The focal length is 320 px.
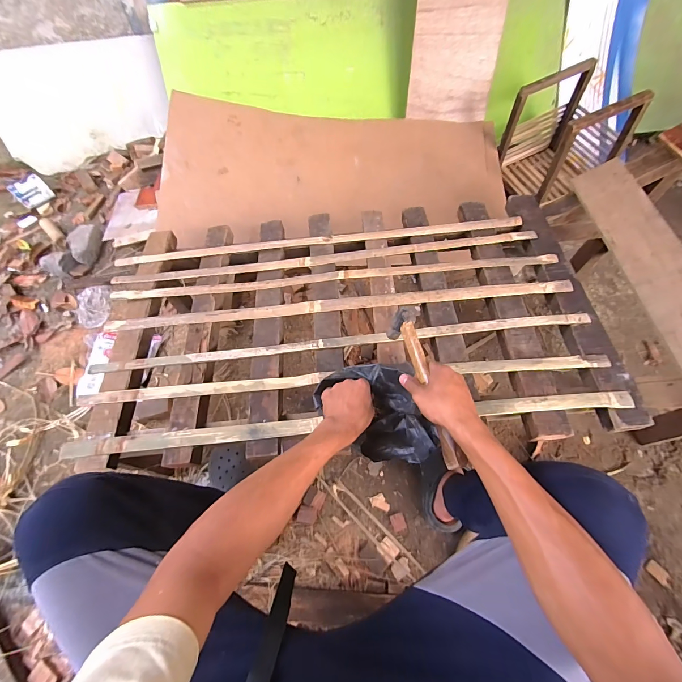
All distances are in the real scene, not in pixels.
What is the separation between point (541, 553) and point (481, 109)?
1.515 metres

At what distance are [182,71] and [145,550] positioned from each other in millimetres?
1678

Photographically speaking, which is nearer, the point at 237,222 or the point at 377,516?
the point at 377,516

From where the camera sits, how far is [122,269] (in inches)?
52.35

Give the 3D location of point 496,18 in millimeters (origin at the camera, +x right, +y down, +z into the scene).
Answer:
(543, -1126, 1134)

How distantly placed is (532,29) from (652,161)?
87.4 centimetres

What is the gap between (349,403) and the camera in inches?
20.03

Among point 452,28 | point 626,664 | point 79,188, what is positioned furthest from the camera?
point 79,188

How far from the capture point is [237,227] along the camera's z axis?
119.8 cm

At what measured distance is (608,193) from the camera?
2.391ft

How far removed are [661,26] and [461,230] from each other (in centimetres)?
124.8

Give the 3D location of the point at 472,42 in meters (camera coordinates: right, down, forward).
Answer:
(0.474, -1.072, 1.168)

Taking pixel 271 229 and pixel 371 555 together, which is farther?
pixel 271 229

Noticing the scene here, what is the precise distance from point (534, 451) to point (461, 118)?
125.1 centimetres

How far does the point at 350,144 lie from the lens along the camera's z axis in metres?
1.283

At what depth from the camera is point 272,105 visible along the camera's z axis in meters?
1.347

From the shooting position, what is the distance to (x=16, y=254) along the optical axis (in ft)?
4.528

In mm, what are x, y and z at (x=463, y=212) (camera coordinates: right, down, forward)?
(323, -339, 859)

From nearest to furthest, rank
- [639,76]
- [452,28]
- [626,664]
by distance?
[626,664], [452,28], [639,76]

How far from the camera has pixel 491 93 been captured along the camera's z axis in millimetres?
1257

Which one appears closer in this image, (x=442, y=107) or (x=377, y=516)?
(x=377, y=516)

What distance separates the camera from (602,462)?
0.872 m

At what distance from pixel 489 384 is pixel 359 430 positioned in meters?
0.629
